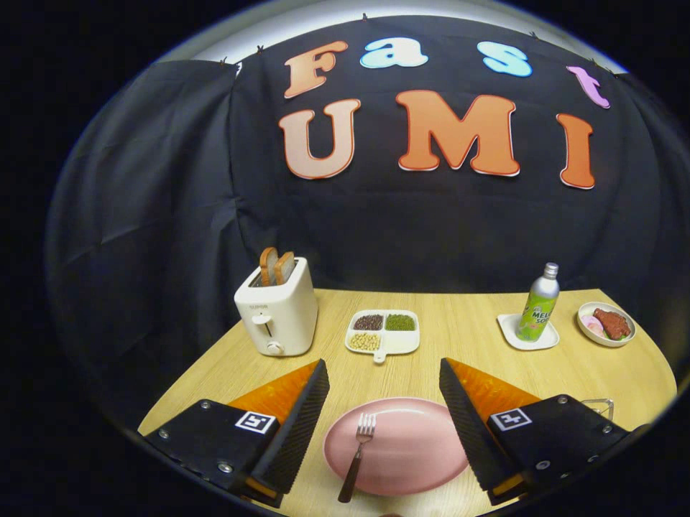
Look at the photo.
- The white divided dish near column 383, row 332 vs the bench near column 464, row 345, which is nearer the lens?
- the bench
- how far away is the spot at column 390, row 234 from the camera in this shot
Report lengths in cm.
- 71.8 centimetres
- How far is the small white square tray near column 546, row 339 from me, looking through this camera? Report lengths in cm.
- 34.0 centimetres
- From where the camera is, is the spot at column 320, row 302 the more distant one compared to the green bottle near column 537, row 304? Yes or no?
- yes
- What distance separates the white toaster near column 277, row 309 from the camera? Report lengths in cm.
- 40.4 centimetres
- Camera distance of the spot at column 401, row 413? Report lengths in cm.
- 27.4 centimetres
